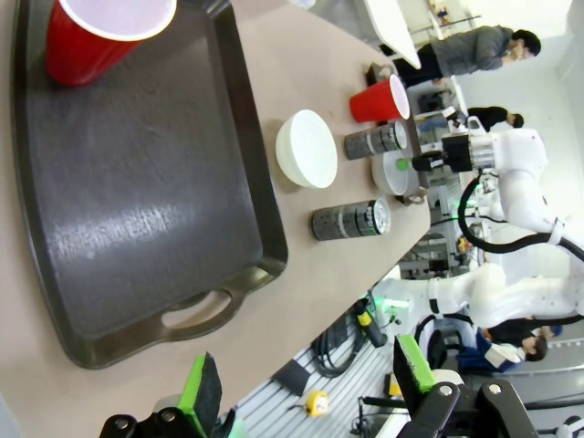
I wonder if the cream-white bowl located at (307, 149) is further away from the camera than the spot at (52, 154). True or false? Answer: True.
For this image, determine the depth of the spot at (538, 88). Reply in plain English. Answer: The distance from the camera to the spot at (538, 88) is 12 feet.
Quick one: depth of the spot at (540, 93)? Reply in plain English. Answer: The z-distance from the camera to the spot at (540, 93) is 12 feet.
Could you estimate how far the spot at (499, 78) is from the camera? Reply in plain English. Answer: The spot at (499, 78) sits 13 feet from the camera.
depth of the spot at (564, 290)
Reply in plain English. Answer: Measured from the camera, the spot at (564, 290) is 2 feet away.
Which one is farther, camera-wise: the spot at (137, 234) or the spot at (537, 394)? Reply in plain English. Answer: As for the spot at (137, 234) and the spot at (537, 394), the farther away is the spot at (537, 394).
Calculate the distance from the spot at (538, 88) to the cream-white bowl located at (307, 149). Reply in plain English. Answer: The spot at (538, 88) and the cream-white bowl located at (307, 149) are 16 feet apart.
